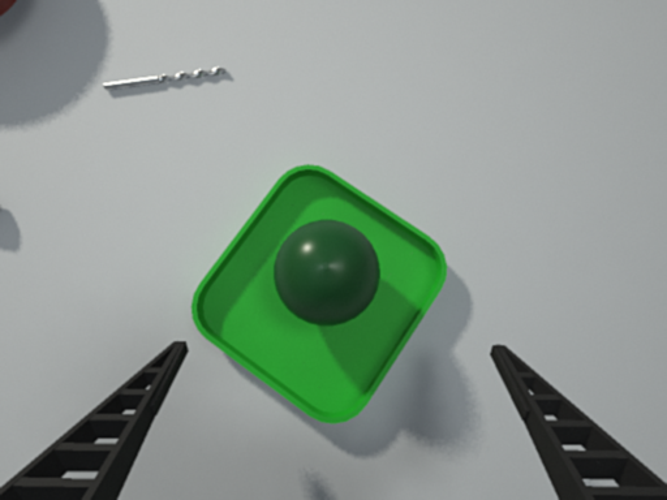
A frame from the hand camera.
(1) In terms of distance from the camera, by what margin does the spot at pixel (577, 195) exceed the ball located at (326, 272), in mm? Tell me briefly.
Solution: I'd say 52 mm.
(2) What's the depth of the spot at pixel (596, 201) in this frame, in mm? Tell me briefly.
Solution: The depth is 178 mm.
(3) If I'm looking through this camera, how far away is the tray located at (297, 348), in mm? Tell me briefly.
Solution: 164 mm from the camera.
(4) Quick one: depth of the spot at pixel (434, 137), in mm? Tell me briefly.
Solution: Maybe 184 mm.
